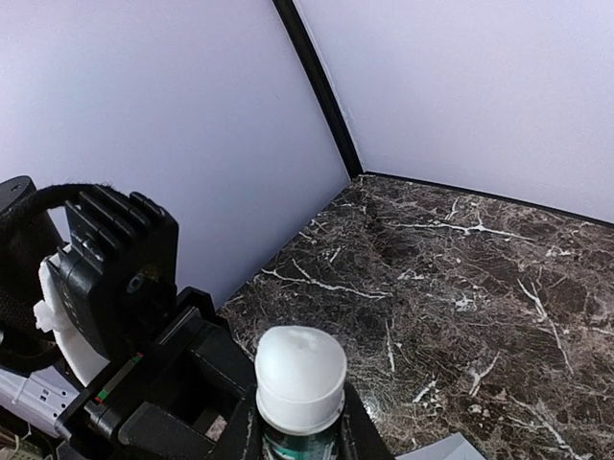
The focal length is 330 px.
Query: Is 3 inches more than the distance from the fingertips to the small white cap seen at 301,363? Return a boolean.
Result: true
